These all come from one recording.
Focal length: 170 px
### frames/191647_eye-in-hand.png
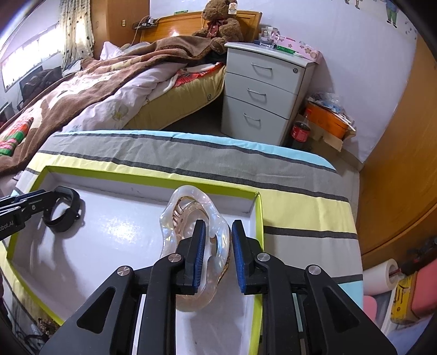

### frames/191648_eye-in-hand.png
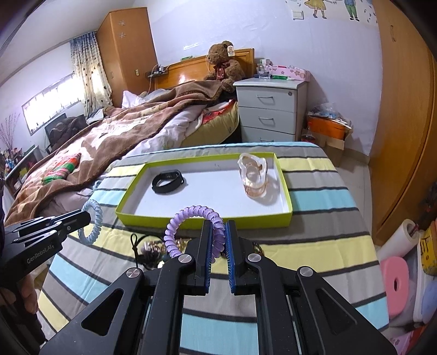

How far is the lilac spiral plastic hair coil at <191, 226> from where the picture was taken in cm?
Roughly 23.1cm
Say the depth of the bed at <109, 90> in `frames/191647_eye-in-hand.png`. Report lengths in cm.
Roughly 49.4cm
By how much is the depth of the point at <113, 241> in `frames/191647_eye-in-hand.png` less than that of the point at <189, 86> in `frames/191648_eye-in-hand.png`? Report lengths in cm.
92.1cm
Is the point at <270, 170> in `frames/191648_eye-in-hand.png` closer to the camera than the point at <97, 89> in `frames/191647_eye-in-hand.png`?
Yes
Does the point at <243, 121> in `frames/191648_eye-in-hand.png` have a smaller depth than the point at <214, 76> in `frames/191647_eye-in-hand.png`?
No
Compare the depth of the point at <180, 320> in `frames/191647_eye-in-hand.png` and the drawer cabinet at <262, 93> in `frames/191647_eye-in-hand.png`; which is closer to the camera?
The point at <180, 320> in `frames/191647_eye-in-hand.png`
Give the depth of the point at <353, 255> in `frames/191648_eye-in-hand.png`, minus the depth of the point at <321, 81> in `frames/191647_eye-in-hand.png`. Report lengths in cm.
-60.9cm
